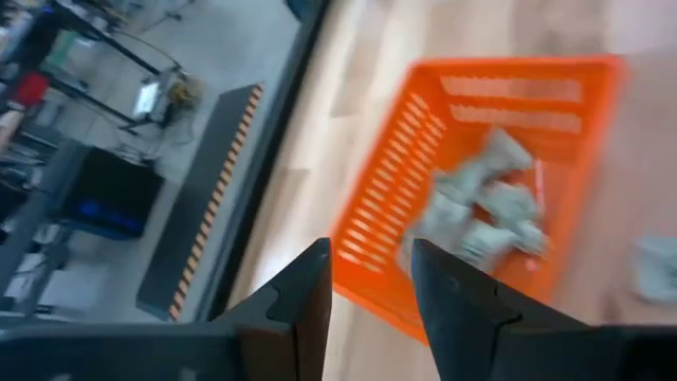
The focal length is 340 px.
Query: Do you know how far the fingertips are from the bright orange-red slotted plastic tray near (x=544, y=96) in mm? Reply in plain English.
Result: 155 millimeters, roughly.
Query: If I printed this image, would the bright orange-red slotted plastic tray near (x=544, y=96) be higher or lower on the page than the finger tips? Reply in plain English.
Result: The bright orange-red slotted plastic tray near (x=544, y=96) is higher in the image.
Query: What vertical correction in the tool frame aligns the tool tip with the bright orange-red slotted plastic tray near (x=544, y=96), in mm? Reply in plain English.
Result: The gripper should go 41 millimeters up.
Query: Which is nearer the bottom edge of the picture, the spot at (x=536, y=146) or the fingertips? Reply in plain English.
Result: The fingertips are nearer the bottom of the picture than the spot at (x=536, y=146).
